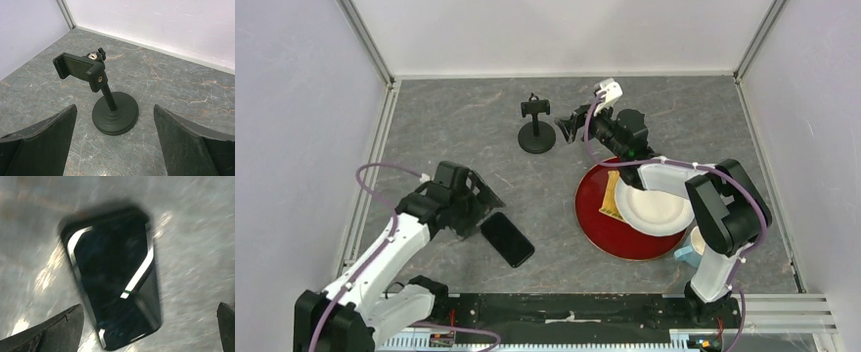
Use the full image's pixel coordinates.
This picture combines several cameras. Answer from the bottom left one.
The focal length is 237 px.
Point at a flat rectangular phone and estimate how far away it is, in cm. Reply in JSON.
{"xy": [113, 276], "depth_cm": 21.6}
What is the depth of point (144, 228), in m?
0.20
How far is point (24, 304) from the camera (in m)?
0.20
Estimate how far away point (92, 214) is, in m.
0.18
